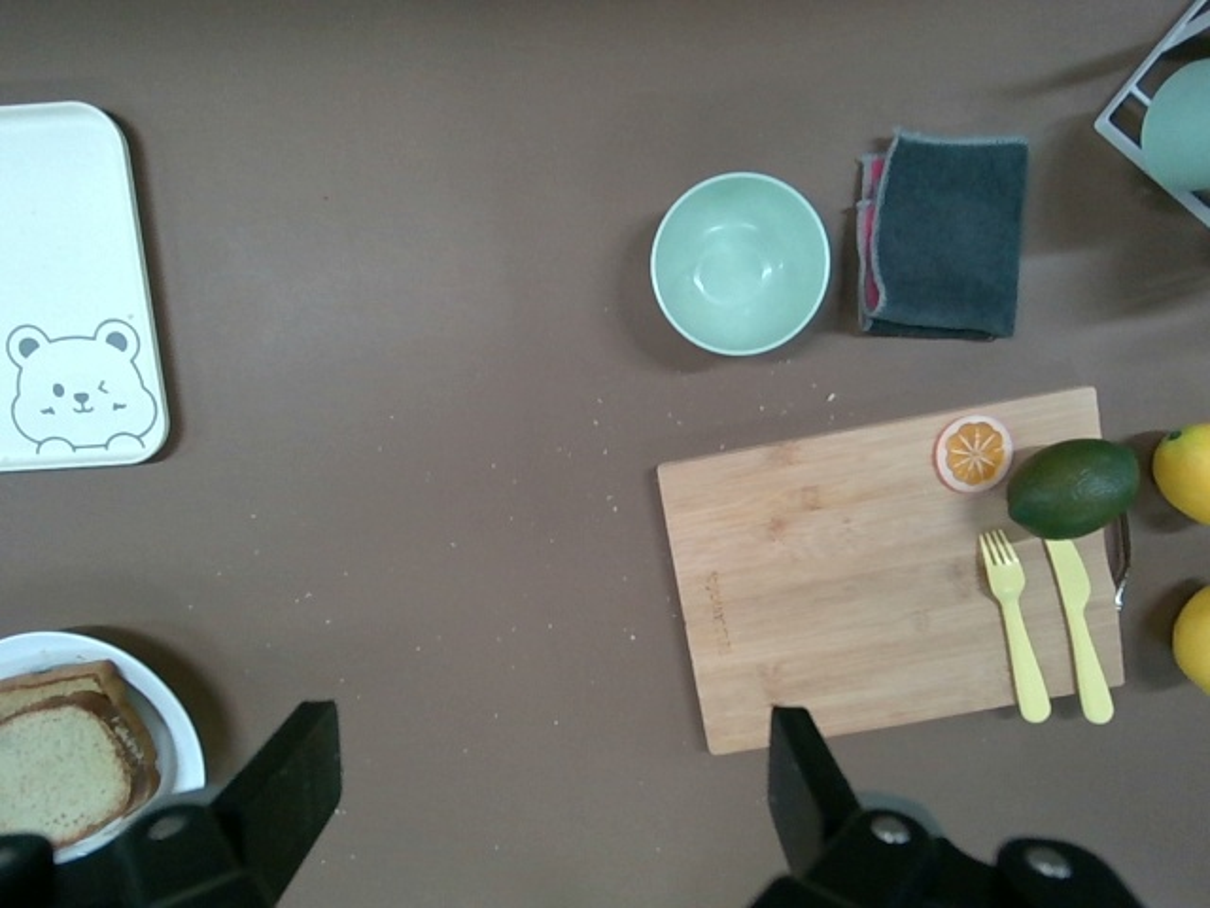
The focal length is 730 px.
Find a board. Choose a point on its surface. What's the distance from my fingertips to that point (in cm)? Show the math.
Where the fingertips would meet: pixel (560, 723), depth ≈ 16.4 cm
Board: pixel (851, 570), depth ≈ 56.2 cm
Forward = object depth - fingertip depth = 56.2 - 16.4 = 39.8 cm
Right of the fingertips ≈ 19.8 cm
Down from the fingertips ≈ 2.7 cm
Distance = √(forward² + right² + down²) = √(39.8² + 19.8² + 2.7²) = 44.5 cm
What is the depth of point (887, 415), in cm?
55.9
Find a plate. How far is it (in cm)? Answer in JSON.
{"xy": [182, 738], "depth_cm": 58.2}
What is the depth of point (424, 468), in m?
0.575
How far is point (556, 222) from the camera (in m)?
0.547
